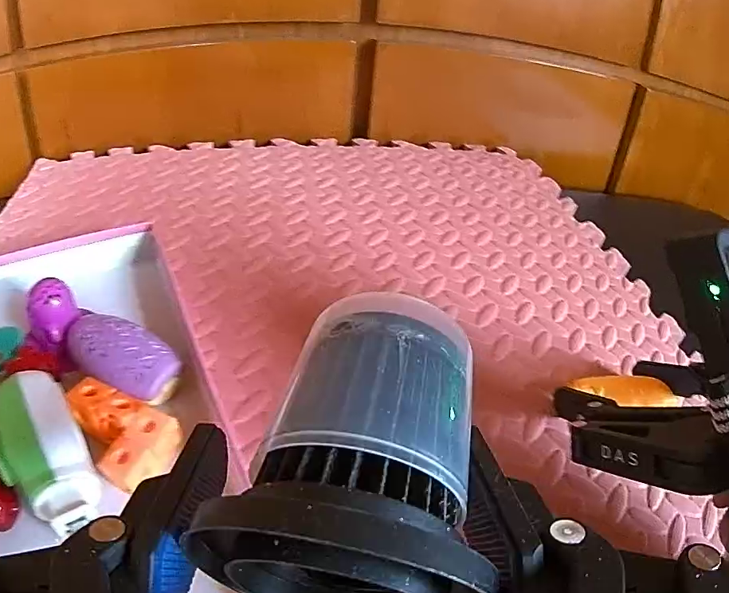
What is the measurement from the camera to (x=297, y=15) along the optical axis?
0.436 m

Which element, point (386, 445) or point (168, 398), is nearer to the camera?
point (386, 445)

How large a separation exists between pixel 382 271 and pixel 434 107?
275mm

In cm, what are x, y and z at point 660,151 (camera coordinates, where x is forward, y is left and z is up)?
(62.0, -44.9, 21.9)

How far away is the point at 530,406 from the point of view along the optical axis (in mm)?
273

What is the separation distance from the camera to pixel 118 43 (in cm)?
41.0

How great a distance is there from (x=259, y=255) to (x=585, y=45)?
0.476 m

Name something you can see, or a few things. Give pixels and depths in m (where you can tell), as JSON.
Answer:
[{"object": "pink-rimmed white tray", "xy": [116, 247], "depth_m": 0.310}, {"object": "clear cap", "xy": [367, 442]}, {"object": "orange block", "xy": [124, 426], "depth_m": 0.199}]

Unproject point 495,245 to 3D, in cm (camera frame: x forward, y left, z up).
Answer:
(40.3, -11.1, 4.3)

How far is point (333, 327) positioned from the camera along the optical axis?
0.109 meters

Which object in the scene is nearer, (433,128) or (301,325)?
(301,325)

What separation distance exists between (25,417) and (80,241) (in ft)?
0.563

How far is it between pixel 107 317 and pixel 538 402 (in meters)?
0.253

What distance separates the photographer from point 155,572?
0.063 meters

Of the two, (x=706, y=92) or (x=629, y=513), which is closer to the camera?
(x=629, y=513)

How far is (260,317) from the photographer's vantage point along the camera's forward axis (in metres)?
0.304

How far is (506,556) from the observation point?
2.82 inches

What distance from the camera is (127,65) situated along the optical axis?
0.426 m
